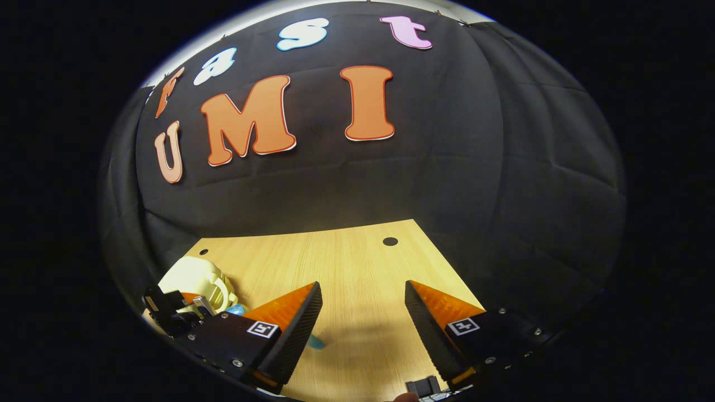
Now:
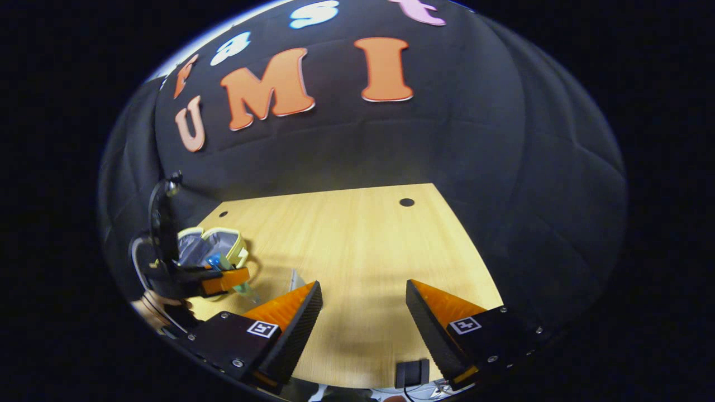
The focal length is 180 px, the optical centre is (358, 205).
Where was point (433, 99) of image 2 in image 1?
[414, 135]
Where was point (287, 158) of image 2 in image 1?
[267, 198]
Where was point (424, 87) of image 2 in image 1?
[406, 123]
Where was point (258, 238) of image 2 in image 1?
[244, 282]
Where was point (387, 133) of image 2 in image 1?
[368, 172]
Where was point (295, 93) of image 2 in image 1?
[277, 129]
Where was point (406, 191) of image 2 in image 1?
[389, 229]
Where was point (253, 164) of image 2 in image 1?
[233, 203]
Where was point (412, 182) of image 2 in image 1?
[394, 220]
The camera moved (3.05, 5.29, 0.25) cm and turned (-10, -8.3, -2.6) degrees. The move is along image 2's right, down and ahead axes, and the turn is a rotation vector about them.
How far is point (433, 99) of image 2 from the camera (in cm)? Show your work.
In image 1: (414, 135)
Lens distortion: too large to triangulate
Depth ≈ 46.3 cm
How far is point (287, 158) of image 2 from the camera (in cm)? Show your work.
In image 1: (267, 198)
Lens distortion: too large to triangulate
Depth ≈ 63.5 cm
